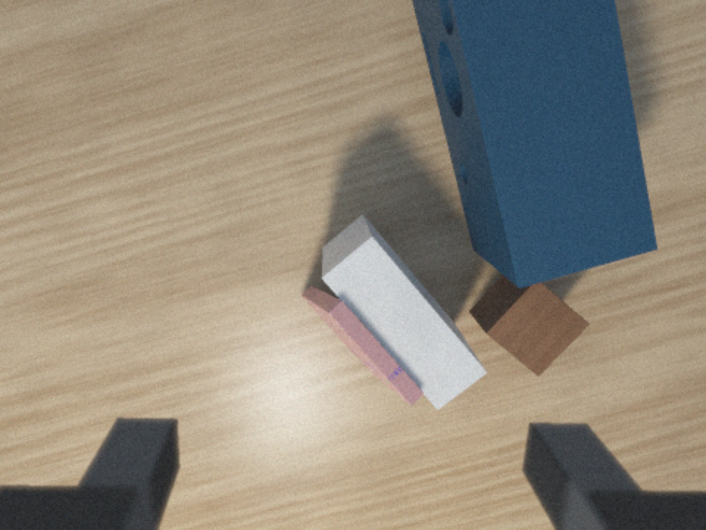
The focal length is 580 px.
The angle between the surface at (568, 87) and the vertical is 90°.
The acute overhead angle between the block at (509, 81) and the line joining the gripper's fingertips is 72°.
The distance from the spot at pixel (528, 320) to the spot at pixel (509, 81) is 161 mm.
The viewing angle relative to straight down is 13°.
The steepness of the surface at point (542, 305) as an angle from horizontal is 0°.
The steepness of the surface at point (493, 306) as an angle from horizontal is 90°.
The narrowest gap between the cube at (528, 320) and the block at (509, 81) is 17 mm.
